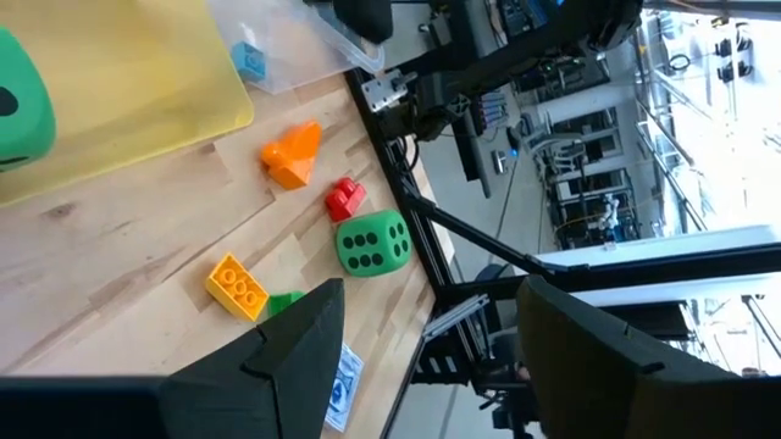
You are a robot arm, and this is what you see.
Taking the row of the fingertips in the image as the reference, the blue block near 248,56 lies above it.
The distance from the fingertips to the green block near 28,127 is 9.2 inches.
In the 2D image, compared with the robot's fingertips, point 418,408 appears lower.
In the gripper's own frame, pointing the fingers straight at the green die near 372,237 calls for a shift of 1.5 inches left and 5.6 inches down.
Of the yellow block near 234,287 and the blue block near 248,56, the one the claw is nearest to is the yellow block.
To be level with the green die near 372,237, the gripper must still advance 15.4 inches.
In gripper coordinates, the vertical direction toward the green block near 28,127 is up.
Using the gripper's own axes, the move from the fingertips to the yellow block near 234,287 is 6.2 inches left, 4.9 inches down and 8.9 inches forward.
